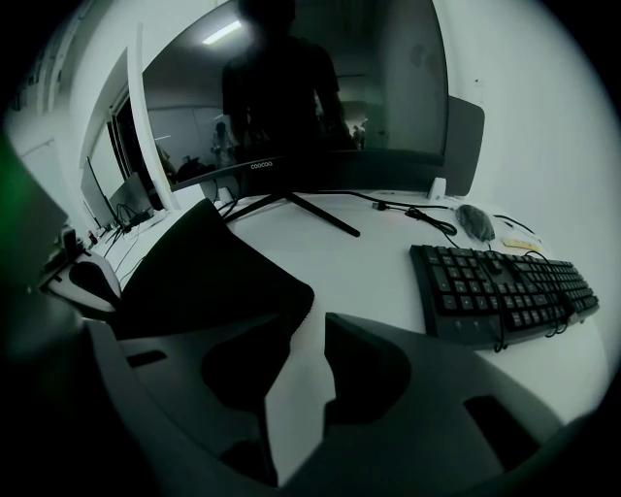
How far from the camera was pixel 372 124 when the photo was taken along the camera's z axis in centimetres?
17.1

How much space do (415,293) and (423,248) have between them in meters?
0.060

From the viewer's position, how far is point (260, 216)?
0.323 m

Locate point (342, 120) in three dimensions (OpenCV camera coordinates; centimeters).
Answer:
(4.9, -18.4, 17.7)

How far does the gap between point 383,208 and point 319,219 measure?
5.42 inches

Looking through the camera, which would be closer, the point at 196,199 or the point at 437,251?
the point at 437,251

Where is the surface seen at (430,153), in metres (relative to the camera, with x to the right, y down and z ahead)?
(0.192, -0.145, 0.171)

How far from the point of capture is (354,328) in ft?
0.238

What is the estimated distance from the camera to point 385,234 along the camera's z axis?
0.735ft

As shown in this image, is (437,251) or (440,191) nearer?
(437,251)

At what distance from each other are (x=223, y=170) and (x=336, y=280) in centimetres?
29.6

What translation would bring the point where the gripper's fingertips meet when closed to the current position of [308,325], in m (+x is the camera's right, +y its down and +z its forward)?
(0.006, 0.028, 0.030)

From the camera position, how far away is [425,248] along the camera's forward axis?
15.7 cm

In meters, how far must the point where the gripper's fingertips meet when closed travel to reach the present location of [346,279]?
0.084

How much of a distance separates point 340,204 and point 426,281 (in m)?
0.238

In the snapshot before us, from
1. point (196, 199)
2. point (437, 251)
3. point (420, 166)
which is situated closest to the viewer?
point (437, 251)

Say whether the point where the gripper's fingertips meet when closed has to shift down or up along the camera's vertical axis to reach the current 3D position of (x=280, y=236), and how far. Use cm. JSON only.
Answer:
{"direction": "up", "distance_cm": 6.8}

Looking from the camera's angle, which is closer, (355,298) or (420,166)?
(355,298)

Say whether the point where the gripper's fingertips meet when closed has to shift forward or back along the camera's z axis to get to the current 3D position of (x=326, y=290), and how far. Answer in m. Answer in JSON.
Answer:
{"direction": "forward", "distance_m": 0.056}

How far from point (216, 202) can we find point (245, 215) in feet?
0.696

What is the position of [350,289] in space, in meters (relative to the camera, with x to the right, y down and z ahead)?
(0.047, 0.051, 0.158)

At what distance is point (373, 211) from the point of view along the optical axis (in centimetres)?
28.6

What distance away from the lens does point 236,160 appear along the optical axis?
24.3cm

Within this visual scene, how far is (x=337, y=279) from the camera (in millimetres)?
172

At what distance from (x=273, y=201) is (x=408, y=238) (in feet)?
0.976

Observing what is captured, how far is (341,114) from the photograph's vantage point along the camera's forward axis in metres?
0.171

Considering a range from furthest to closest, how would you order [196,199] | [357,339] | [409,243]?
[196,199], [409,243], [357,339]
